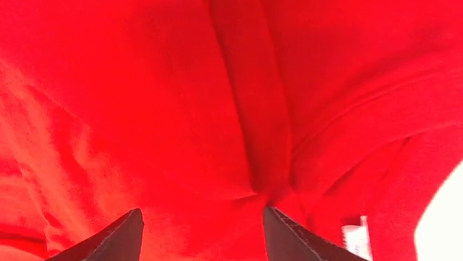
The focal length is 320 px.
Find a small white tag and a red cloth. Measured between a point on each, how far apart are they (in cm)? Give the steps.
Small white tag: at (355, 235), depth ≈ 14.9 cm
Red cloth: at (197, 103), depth ≈ 13.8 cm
Offset in the image plane ≈ 9.6 cm
Depth offset = 14.9 - 13.8 = 1.1 cm
Distance = √(offset in the image plane² + depth offset²) = √(9.6² + 1.1²) = 9.7 cm
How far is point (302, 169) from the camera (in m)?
0.15
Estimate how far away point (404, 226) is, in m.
0.15
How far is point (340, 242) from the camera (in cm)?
16.4
